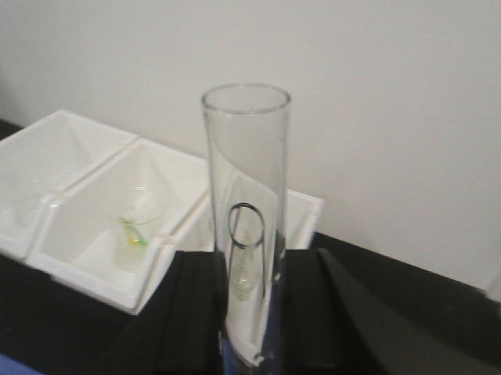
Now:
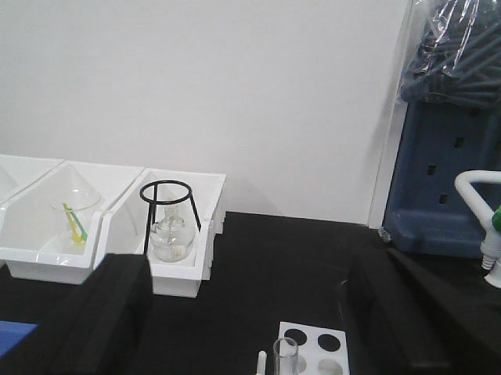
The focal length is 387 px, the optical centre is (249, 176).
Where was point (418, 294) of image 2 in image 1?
on the gripper
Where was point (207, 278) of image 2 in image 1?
hidden
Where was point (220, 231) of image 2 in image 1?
hidden
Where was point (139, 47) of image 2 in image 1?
[256, 20]
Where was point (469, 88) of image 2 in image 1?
out of view
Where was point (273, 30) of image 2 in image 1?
[456, 31]
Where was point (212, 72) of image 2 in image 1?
[345, 72]
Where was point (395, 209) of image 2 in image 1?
out of view
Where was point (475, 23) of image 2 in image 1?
out of view
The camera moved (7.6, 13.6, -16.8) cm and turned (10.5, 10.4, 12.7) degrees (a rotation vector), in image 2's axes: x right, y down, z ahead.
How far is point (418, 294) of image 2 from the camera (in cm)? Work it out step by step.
In image 1: it moves with the camera, so can't triangulate
Depth by eye ≈ 8.8 cm
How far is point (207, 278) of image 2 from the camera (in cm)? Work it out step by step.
In image 1: hidden, so can't triangulate
Depth by eye ≈ 61.5 cm
